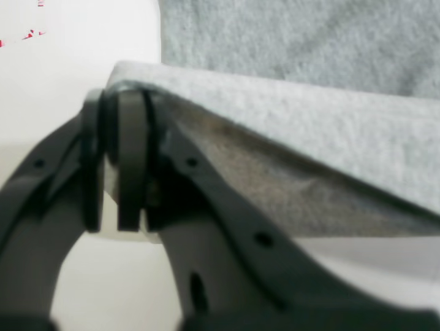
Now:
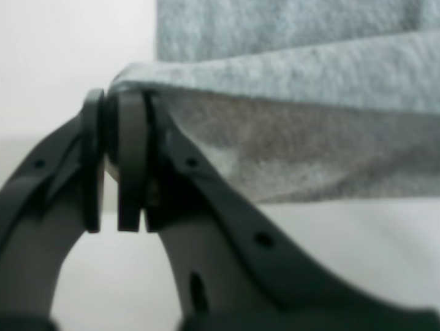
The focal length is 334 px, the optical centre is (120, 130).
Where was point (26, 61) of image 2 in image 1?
[39, 125]
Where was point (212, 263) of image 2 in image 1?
on the gripper
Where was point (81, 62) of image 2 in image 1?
hidden
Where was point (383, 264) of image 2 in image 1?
out of view
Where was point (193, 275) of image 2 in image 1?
on the gripper
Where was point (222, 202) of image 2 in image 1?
on the gripper
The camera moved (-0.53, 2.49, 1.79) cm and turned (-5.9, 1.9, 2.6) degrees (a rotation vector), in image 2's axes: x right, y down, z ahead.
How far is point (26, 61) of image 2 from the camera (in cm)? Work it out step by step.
In image 1: (39, 125)
Lens distortion: small
With the camera's turn undone = (39, 125) rotated by (5.9, -1.9, -2.6) degrees = (26, 94)
Parallax in y = 94 - 61 = 33 px
Pixels from centre = 94 - 130 = -36 px
Depth = (focal length * move down - pixels from centre * move ahead) / parallax = (334 * 2.49 - (-36) * 1.79) / 33 = (831.66 - (-64.44)) / 33 = 896.1 / 33 = 27.2 cm
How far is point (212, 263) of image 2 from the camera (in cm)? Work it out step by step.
In image 1: it moves with the camera, so can't triangulate
Depth by eye ≈ 7.0 cm
